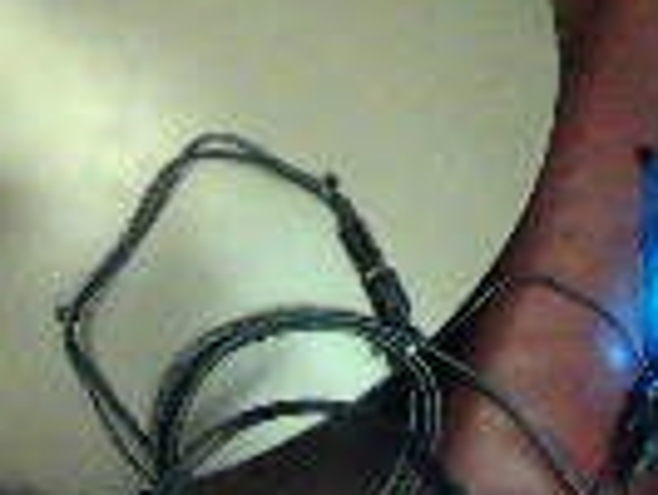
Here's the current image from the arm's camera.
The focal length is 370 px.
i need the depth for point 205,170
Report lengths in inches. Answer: Approx. 7.5 inches.
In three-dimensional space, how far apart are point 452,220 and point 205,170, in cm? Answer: Approx. 14.4 centimeters.
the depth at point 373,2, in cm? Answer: Approx. 22.2 centimeters.
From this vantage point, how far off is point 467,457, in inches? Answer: Approx. 8.2 inches.
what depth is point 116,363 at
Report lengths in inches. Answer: Approx. 6.7 inches.
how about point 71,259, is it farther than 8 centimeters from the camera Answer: Yes.
